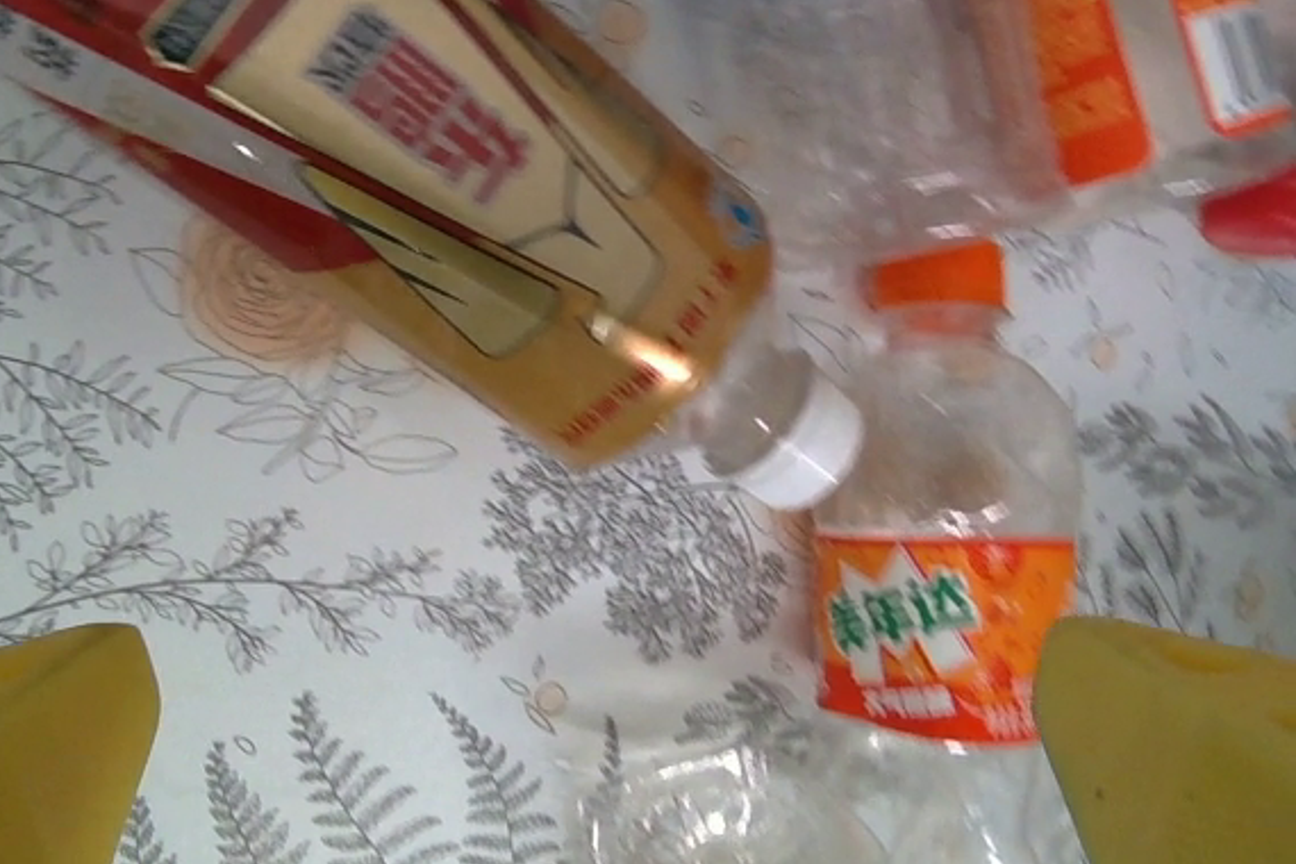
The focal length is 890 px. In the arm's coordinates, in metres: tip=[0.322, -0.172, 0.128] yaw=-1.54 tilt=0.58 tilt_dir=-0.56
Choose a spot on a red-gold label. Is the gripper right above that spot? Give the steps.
Red-gold label: pixel (410, 155)
Going straight down, the gripper lands at: (419, 505)
Error right in the image ≈ -0.012 m
Error up in the image ≈ 0.063 m
Image right, in the arm's axes = (cos(yaw), sin(yaw)) = (cos(-1.54), sin(-1.54)) = (0.031, -1.000)
Image up, in the arm's axes = (-sin(yaw), cos(yaw)) = (1.000, 0.031)
Move = error right × image right + error up × image up = -0.012 × (0.031, -1.000) + 0.063 × (1.000, 0.031) = (0.063, 0.014) m
New position = tip + move = (0.322, -0.172) + (0.063, 0.014) = (0.385, -0.158) m
Distance to move = √(0.063² + 0.014²) = 0.065 m
Lined up (within 0.02 m)? 0.065 ≥ 0.02, so no
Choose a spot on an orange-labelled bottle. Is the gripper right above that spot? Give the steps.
Orange-labelled bottle: pixel (949, 565)
Going straight down, the gripper lands at: (419, 505)
Error right in the image ≈ 0.103 m
Error up in the image ≈ -0.013 m
Image right, in the arm's axes = (cos(yaw), sin(yaw)) = (cos(-1.54), sin(-1.54)) = (0.031, -1.000)
Image up, in the arm's axes = (-sin(yaw), cos(yaw)) = (1.000, 0.031)
Move = error right × image right + error up × image up = 0.103 × (0.031, -1.000) + (-0.013) × (1.000, 0.031) = (-0.010, -0.103) m
New position = tip + move = (0.322, -0.172) + (-0.010, -0.103) = (0.312, -0.275) m
Distance to move = √((-0.010)² + (-0.103)²) = 0.103 m
Lined up (within 0.02 m)? 0.103 ≥ 0.02, so no
